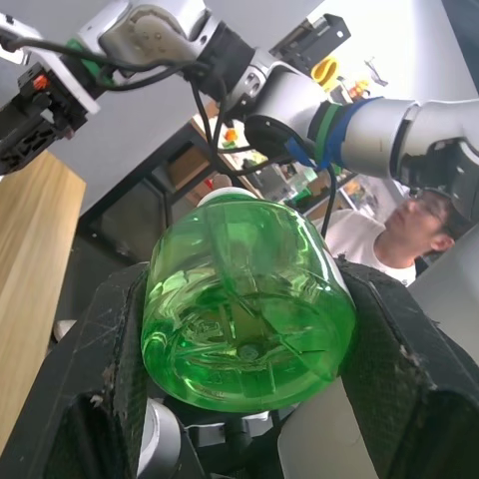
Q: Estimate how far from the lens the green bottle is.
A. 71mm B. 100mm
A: A. 71mm
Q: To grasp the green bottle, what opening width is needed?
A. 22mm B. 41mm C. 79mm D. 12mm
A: B. 41mm
